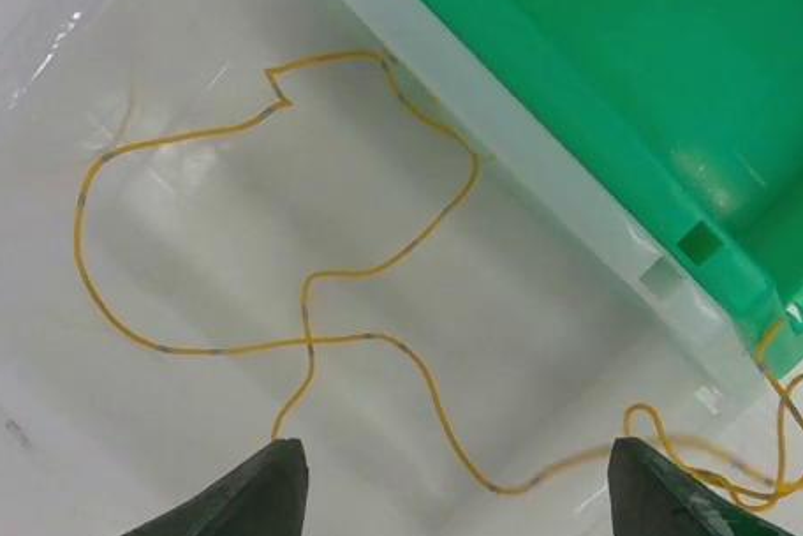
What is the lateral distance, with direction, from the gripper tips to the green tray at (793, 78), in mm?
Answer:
Right 96 mm
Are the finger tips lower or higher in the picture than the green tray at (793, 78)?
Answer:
Lower
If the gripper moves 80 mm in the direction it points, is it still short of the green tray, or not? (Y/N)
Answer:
Y
